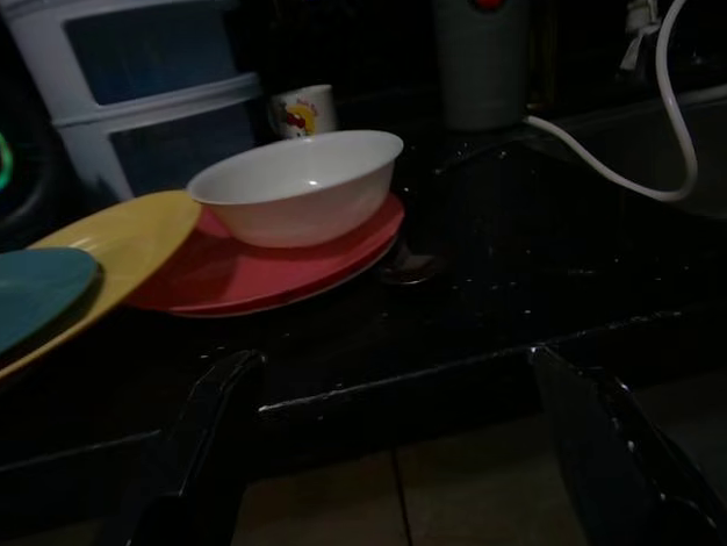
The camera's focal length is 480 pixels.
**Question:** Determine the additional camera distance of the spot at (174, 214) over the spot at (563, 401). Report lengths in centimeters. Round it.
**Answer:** 24 cm

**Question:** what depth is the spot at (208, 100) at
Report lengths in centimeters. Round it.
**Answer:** 48 cm

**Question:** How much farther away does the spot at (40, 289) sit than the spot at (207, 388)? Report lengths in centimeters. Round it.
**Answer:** 22 cm

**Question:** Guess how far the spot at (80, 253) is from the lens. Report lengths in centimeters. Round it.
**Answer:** 32 cm

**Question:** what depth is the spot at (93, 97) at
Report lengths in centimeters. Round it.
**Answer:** 45 cm

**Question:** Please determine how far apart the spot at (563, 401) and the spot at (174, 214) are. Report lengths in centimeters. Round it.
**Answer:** 30 cm

